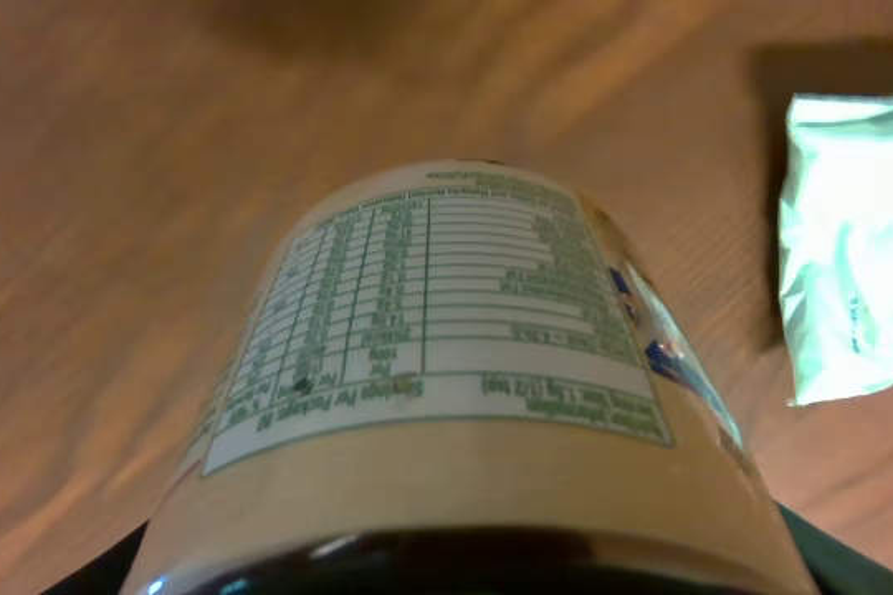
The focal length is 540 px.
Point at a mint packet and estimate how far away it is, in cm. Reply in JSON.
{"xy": [878, 207], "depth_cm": 21.5}
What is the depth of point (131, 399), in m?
0.224
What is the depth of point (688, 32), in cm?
20.8
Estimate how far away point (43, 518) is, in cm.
23.3
